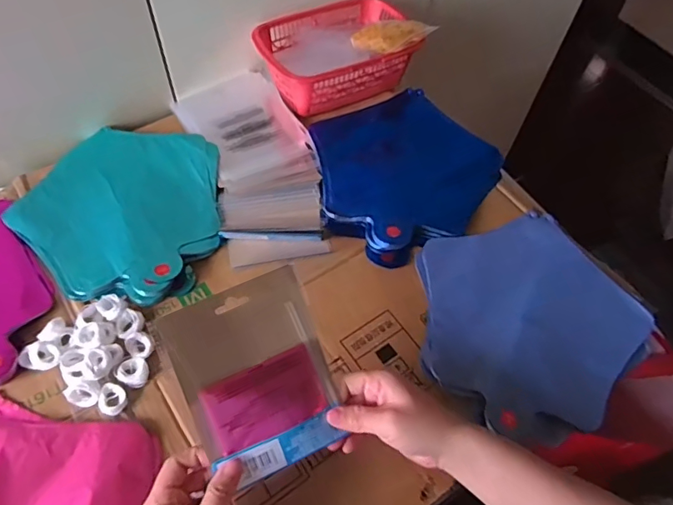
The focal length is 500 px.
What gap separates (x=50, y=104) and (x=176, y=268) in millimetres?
298

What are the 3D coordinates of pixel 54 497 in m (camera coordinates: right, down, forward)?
(-0.240, 0.208, 0.416)

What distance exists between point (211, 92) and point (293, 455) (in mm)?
533

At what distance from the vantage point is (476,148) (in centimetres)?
67.1

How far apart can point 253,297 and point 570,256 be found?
0.39 meters

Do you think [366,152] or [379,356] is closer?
[379,356]

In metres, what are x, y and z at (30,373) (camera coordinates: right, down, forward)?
(-0.305, 0.121, 0.488)

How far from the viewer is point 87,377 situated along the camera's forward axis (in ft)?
1.54

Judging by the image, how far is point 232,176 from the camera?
24.58 inches

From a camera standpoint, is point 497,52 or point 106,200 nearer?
point 106,200

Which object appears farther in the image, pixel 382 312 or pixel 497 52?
pixel 497 52

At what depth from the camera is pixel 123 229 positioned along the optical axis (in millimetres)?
566

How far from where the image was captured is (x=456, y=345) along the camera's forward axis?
52.6 centimetres

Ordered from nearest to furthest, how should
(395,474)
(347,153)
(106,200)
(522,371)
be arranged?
1. (395,474)
2. (522,371)
3. (106,200)
4. (347,153)

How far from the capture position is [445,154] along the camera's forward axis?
67.4cm

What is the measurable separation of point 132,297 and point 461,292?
1.167 feet

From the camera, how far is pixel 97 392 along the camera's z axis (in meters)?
0.47

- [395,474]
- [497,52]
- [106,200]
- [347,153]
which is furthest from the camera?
[497,52]

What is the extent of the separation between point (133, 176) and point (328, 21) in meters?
0.37

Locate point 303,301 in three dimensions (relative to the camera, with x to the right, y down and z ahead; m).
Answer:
(-0.027, 0.040, 0.410)

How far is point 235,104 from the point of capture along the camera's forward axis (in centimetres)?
72.2

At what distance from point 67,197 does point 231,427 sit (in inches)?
14.82

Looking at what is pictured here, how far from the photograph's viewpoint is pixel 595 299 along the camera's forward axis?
571 millimetres
